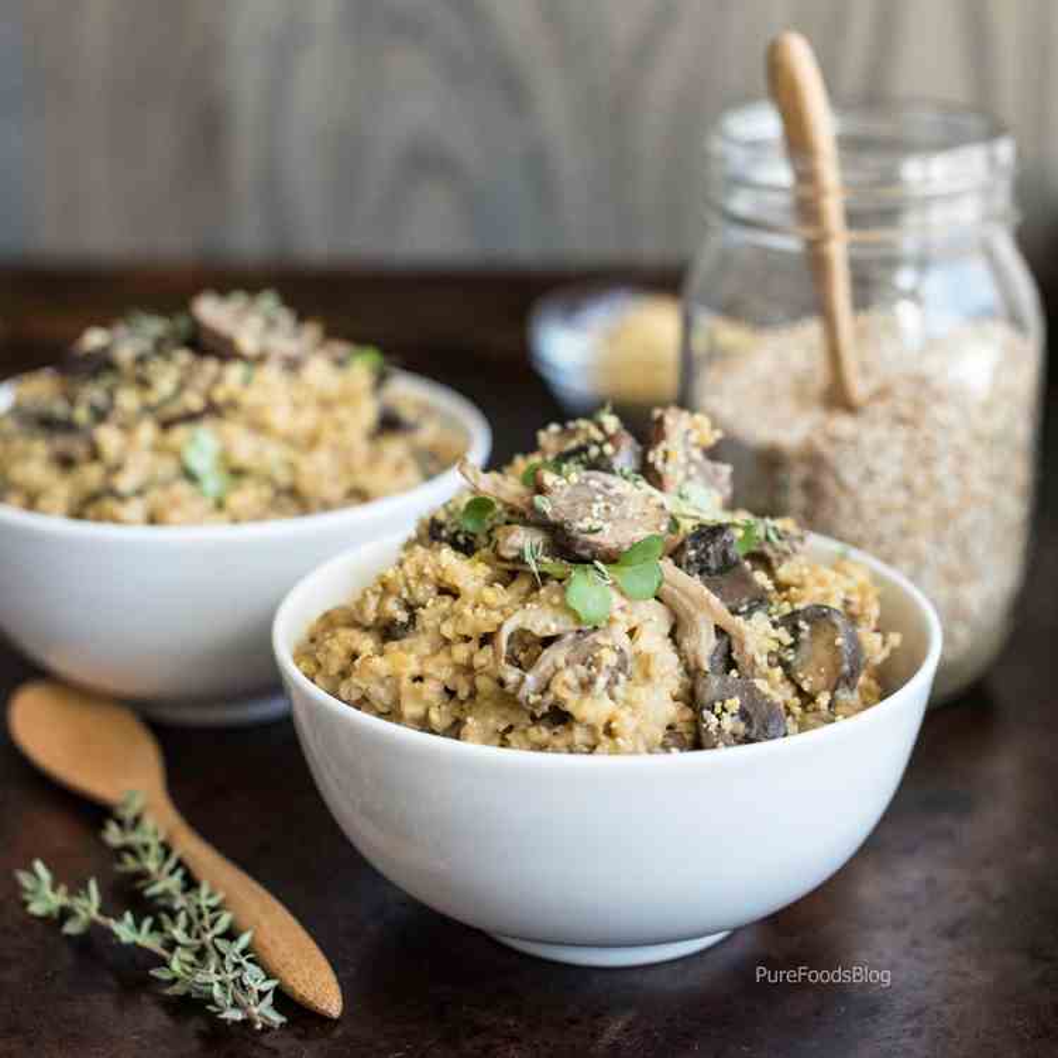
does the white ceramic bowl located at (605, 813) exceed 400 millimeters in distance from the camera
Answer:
yes
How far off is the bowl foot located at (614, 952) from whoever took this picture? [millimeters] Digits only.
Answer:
538
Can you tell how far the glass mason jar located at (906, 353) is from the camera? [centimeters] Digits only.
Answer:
65
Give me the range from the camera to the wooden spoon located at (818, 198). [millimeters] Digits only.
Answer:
634
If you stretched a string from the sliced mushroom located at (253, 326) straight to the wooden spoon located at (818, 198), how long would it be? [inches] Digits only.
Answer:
5
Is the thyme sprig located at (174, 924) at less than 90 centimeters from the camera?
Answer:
yes
